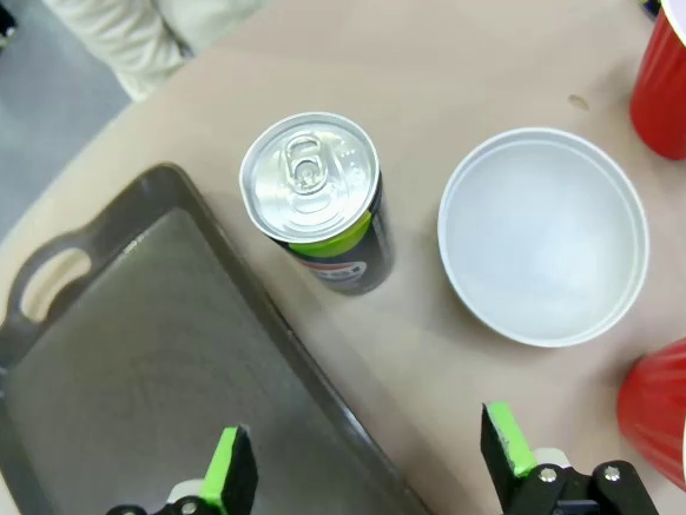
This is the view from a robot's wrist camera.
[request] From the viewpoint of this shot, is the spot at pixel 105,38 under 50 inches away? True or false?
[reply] true
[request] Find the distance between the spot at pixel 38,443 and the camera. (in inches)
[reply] around 10.4 inches
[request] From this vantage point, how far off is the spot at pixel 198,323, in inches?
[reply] around 10.9 inches
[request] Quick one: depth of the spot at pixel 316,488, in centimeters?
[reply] around 24.0 centimeters
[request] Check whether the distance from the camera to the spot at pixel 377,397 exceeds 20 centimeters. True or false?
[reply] true
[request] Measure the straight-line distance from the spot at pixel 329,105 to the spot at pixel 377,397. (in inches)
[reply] around 7.5 inches
